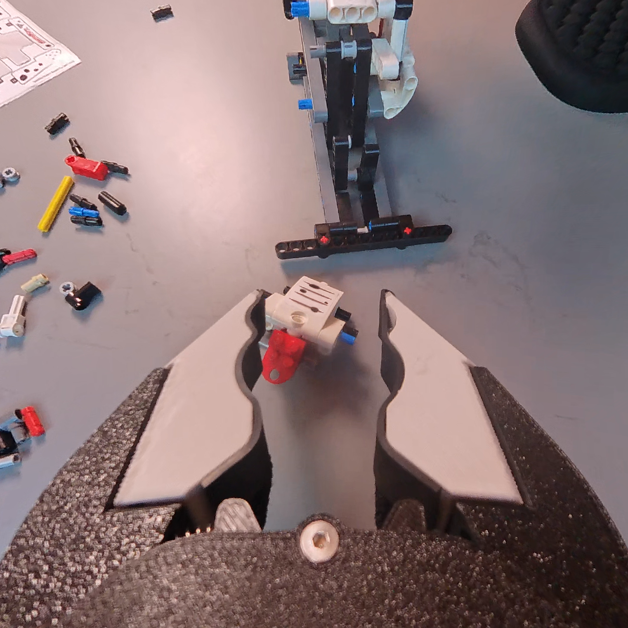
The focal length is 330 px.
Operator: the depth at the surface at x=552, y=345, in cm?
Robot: approx. 17.9 cm
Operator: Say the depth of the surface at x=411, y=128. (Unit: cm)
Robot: approx. 24.1 cm
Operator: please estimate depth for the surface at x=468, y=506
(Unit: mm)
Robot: approx. 58 mm
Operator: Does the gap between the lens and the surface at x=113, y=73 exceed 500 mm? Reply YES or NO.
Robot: NO
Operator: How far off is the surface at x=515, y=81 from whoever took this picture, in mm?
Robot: approx. 259 mm
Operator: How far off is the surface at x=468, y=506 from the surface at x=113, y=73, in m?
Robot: approx. 0.339 m
